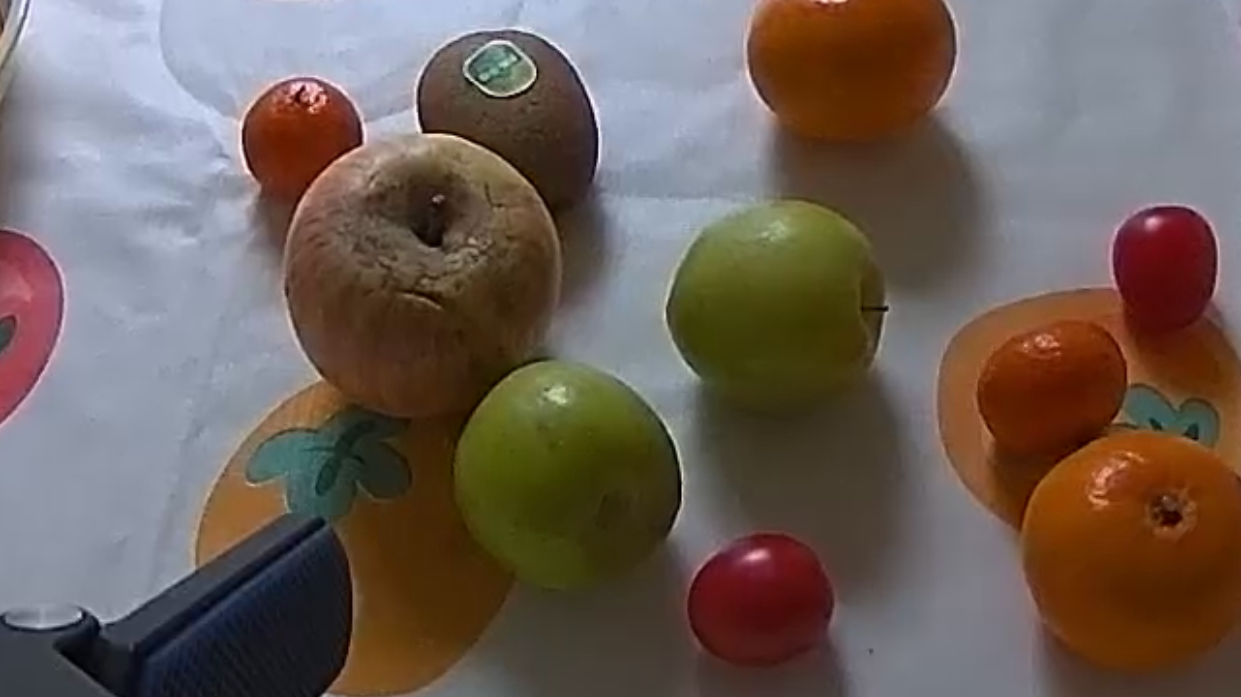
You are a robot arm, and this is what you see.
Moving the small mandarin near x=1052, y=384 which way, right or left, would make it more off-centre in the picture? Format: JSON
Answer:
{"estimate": "right"}
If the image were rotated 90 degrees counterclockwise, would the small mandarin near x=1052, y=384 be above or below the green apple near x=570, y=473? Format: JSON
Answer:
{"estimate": "above"}
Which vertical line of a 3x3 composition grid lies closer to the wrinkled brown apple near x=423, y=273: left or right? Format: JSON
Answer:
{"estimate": "left"}
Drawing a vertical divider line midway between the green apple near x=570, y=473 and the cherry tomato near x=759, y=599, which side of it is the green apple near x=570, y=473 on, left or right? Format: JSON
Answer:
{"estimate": "left"}
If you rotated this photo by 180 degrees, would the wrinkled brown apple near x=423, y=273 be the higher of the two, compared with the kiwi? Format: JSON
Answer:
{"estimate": "yes"}
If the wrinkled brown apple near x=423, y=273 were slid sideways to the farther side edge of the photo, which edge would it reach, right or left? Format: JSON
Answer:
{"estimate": "right"}
